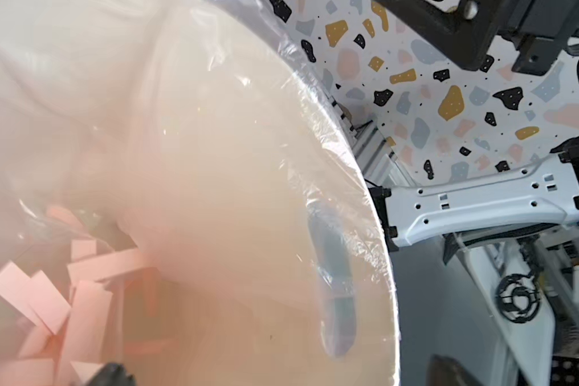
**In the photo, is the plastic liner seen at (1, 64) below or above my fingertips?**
above

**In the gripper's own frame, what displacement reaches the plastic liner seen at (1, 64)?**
left 11.6 cm, up 5.1 cm, forward 9.6 cm

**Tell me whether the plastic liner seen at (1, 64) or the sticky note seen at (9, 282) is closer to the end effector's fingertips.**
plastic liner

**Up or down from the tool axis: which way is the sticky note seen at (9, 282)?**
down

